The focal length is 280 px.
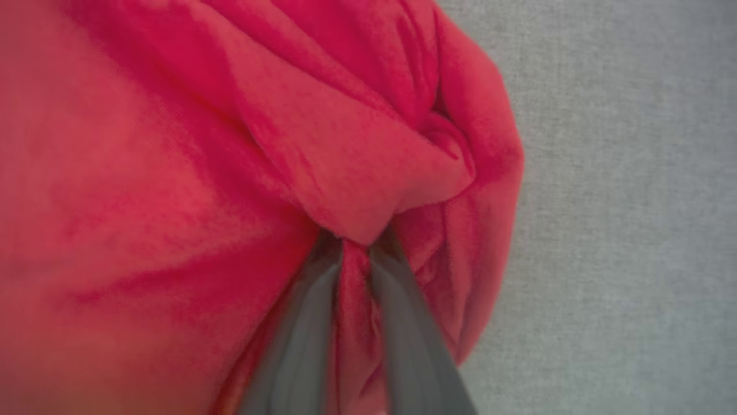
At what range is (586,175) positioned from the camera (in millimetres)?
99

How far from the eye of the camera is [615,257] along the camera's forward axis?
0.10 meters

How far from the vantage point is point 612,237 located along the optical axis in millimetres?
102

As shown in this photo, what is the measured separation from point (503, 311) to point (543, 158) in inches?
2.26

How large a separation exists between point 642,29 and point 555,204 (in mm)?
72

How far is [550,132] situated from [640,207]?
47 millimetres

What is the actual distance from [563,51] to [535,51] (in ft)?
0.04

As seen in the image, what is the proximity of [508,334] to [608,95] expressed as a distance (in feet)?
0.31

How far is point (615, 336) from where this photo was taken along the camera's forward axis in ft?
0.35

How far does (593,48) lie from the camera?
0.10 m

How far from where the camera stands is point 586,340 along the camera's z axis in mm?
107

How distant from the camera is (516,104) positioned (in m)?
0.10

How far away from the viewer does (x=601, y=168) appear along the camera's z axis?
9.9 cm

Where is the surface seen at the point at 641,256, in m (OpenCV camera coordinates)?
(0.106, 0.022, 0.103)

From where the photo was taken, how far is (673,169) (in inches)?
3.96

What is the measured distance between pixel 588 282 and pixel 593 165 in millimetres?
44

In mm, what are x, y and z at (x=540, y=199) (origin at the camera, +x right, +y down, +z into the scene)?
(62, 0, 99)

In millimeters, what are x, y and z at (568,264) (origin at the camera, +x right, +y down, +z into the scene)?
(75, 25, 102)
